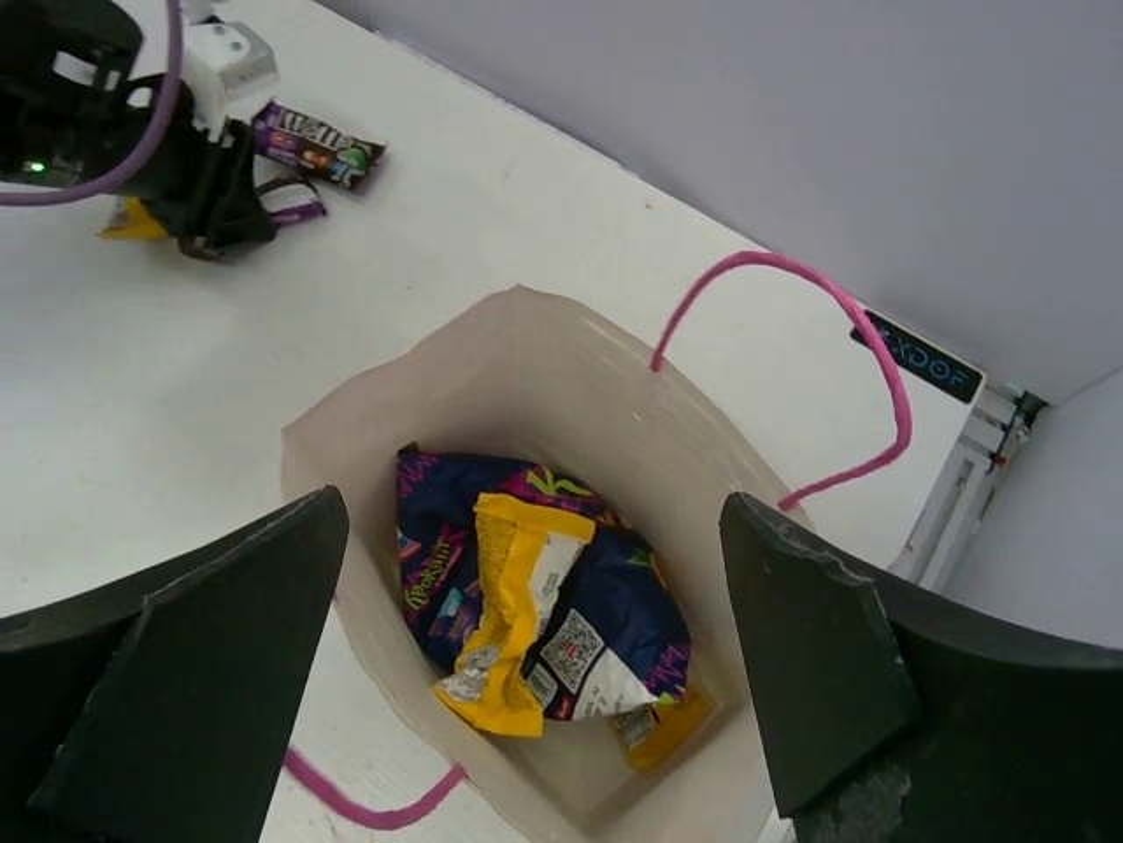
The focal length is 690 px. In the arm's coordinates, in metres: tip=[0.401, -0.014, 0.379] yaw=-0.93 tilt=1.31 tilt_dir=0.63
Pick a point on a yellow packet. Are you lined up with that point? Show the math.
Yellow packet: at (532, 545)
Where the gripper would land if lowered straight down: (531, 640)
Error right in the picture ≈ -0.001 m
Error up in the picture ≈ 0.047 m
Picture right, in the arm's axes = (cos(yaw), sin(yaw)) = (cos(-0.93), sin(-0.93)) = (0.598, -0.802)
Picture up, in the arm's axes = (-sin(yaw), cos(yaw)) = (0.802, 0.598)
Move = error right × picture right + error up × picture up = -0.001 × (0.598, -0.802) + 0.047 × (0.802, 0.598) = (0.037, 0.029) m
Goal = tip + move = (0.401, -0.014) + (0.037, 0.029) = (0.438, 0.015) m
Length of the move = √(0.037² + 0.029²) = 0.047 m
Lined up (within 0.02 m)? 0.047 ≥ 0.02, so no
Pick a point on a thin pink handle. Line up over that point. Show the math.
Thin pink handle: at (313, 789)
Where the gripper would land if lowered straight down: (531, 640)
Error right in the picture ≈ -0.139 m
Error up in the picture ≈ -0.078 m
Picture right, in the arm's axes = (cos(yaw), sin(yaw)) = (cos(-0.93), sin(-0.93)) = (0.598, -0.802)
Picture up, in the arm's axes = (-sin(yaw), cos(yaw)) = (0.802, 0.598)
Move = error right × picture right + error up × picture up = -0.139 × (0.598, -0.802) + (-0.078) × (0.802, 0.598) = (-0.146, 0.065) m
Goal = tip + move = (0.401, -0.014) + (-0.146, 0.065) = (0.255, 0.051) m
Length of the move = √((-0.146)² + 0.065²) = 0.160 m
Lined up already (within 0.02 m)? 0.160 ≥ 0.02, so no
